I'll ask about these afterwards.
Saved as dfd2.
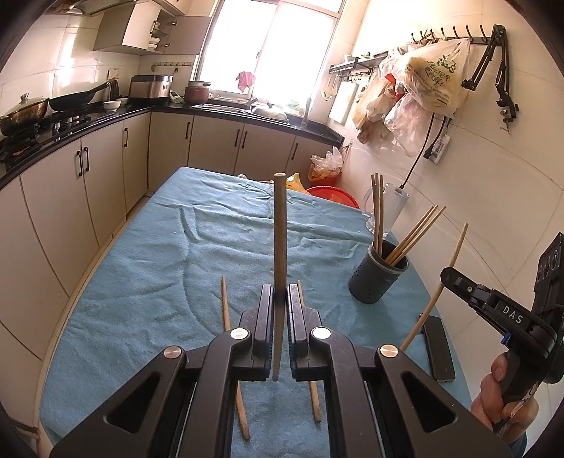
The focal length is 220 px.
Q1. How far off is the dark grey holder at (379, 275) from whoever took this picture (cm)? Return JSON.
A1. {"value_cm": 33.5}

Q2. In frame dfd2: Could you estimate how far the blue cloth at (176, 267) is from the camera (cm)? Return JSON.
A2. {"value_cm": 31.4}

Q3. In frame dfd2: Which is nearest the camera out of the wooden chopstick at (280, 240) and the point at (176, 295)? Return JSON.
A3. {"value": "wooden chopstick at (280, 240)"}

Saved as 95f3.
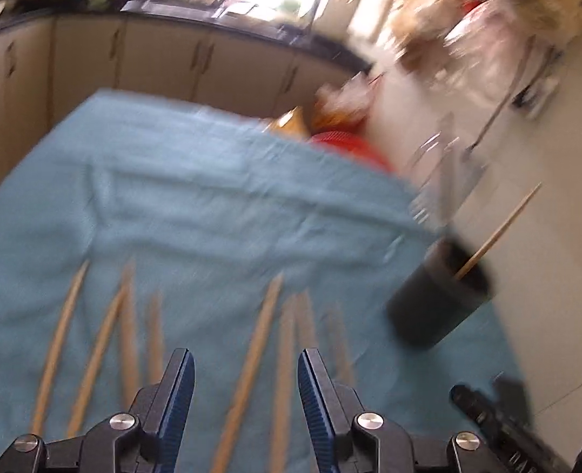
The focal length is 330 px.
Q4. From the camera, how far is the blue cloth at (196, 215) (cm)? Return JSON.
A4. {"value_cm": 34.1}

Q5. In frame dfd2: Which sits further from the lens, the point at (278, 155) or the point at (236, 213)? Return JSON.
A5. {"value": "point at (278, 155)"}

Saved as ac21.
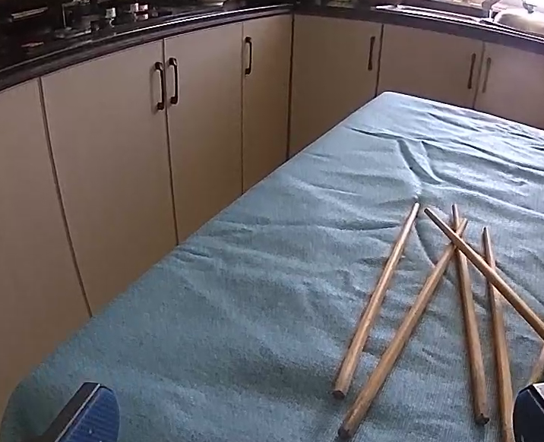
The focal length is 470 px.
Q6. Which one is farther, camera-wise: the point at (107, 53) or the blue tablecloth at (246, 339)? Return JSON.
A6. {"value": "point at (107, 53)"}

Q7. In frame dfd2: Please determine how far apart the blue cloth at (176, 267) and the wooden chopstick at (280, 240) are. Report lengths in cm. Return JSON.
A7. {"value_cm": 26.8}

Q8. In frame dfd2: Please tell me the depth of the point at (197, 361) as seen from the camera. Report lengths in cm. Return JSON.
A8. {"value_cm": 6.1}

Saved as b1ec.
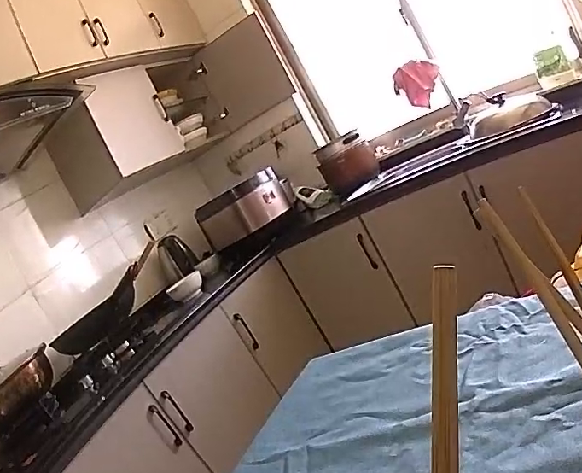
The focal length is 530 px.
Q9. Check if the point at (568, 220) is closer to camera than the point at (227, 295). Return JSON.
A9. {"value": true}

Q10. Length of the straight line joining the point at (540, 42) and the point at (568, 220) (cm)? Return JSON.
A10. {"value_cm": 83.6}

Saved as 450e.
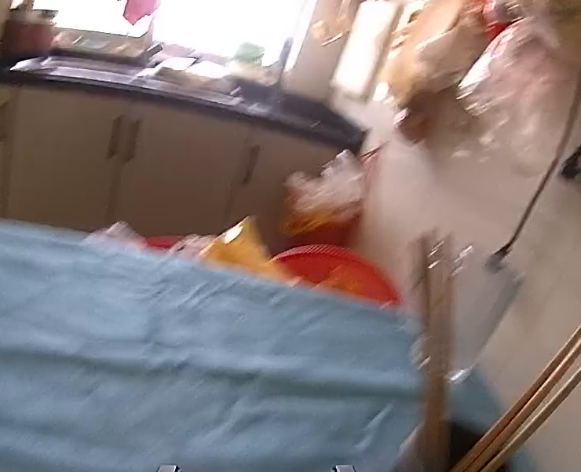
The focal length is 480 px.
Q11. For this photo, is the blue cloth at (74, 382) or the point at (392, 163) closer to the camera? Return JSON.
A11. {"value": "blue cloth at (74, 382)"}

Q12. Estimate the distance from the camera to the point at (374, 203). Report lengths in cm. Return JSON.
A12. {"value_cm": 132.8}

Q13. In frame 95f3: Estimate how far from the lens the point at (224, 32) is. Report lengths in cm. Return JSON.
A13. {"value_cm": 119.0}

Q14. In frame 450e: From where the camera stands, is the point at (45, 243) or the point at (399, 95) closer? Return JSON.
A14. {"value": "point at (45, 243)"}

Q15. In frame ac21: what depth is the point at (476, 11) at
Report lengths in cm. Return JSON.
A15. {"value_cm": 176.1}

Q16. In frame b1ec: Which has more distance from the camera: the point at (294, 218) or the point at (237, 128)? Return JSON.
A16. {"value": "point at (237, 128)"}

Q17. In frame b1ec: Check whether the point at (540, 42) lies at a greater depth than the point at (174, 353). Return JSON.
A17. {"value": true}

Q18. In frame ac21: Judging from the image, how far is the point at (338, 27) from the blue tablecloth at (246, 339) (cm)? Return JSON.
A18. {"value_cm": 160.6}

